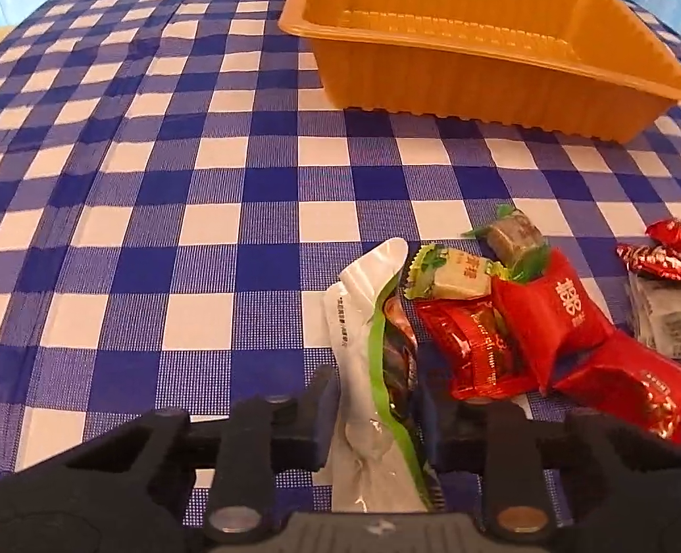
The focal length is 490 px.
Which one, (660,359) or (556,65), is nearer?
(660,359)

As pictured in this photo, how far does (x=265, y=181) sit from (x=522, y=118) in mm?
165

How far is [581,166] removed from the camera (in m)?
0.274

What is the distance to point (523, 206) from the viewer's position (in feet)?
0.803

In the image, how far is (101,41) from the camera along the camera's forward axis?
13.66 inches

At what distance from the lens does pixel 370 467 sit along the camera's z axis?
0.443 feet

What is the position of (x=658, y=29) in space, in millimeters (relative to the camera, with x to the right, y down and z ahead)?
(406, -320, 476)

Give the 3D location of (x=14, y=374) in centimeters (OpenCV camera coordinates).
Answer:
(-13.5, 4.1, 16.8)

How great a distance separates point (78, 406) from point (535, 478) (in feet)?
0.533

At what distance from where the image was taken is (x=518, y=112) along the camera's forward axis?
278mm

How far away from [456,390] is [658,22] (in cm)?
63.2

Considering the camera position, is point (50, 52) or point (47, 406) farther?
point (50, 52)

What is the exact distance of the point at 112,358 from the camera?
0.178m

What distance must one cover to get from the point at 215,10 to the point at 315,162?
23.8 centimetres

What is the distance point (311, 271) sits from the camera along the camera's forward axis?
0.212 meters

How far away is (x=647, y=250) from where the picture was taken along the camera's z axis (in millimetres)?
198

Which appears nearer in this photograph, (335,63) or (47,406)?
(47,406)
